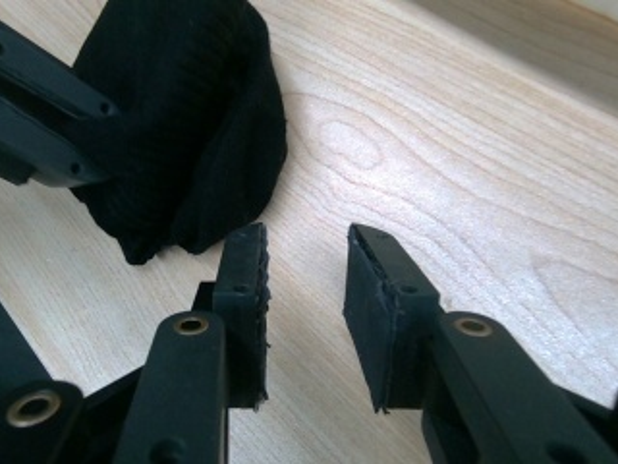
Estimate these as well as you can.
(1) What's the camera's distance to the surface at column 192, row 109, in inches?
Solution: The scene depth at the surface at column 192, row 109 is 4.7 in.
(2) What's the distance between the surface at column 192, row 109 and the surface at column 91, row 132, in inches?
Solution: The distance separating the surface at column 192, row 109 and the surface at column 91, row 132 is roughly 1.1 in.
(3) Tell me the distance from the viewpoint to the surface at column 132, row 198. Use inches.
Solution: The estimated depth of the surface at column 132, row 198 from the camera is 4.8 in.
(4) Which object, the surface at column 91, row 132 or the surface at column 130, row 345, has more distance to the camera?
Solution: Comparing the surface at column 130, row 345 and the surface at column 91, row 132, the more distant object is the surface at column 130, row 345.
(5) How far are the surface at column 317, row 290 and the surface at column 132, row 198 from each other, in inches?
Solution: Measured in 3D, the distance from the surface at column 317, row 290 to the surface at column 132, row 198 is 2.5 in.
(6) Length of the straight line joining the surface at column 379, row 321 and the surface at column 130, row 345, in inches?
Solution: The estimated distance from the surface at column 130, row 345 to the surface at column 379, row 321 is 3.9 in.
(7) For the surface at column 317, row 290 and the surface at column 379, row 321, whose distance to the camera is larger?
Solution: Between the surface at column 317, row 290 and the surface at column 379, row 321, the object deeper in the scene is the surface at column 317, row 290.
